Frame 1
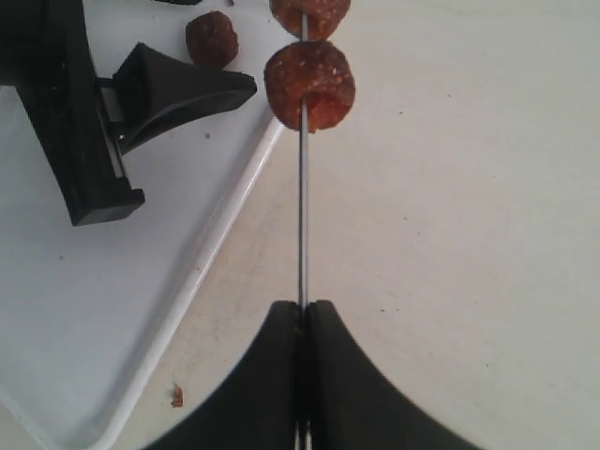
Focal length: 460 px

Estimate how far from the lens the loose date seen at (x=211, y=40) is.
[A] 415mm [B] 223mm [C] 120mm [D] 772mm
[B]
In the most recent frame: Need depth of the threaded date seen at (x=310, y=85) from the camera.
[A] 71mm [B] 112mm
[B]
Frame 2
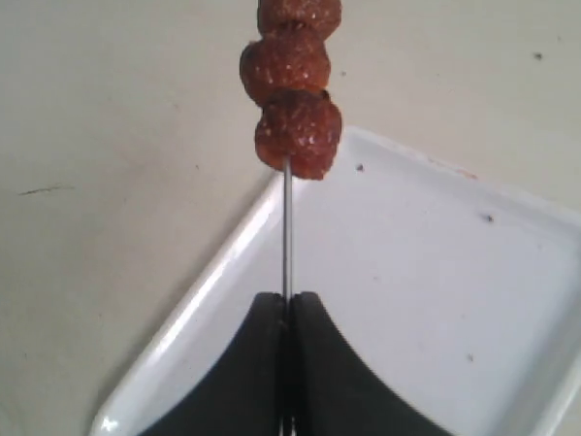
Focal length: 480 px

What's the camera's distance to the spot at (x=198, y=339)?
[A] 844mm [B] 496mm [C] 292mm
[C]
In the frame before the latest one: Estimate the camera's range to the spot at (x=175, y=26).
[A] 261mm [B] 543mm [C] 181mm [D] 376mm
[A]
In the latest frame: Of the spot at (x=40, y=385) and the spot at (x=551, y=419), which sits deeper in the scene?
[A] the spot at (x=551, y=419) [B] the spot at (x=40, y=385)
[B]
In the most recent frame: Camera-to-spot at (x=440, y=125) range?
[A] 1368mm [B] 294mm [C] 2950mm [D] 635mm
[B]
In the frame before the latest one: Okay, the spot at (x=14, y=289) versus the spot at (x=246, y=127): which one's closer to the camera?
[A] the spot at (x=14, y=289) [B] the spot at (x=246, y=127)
[B]
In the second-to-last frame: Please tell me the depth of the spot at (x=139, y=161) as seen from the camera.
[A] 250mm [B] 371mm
[A]
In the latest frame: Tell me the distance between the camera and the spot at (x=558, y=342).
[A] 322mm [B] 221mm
[B]
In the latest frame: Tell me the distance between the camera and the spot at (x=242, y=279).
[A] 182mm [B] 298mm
[B]
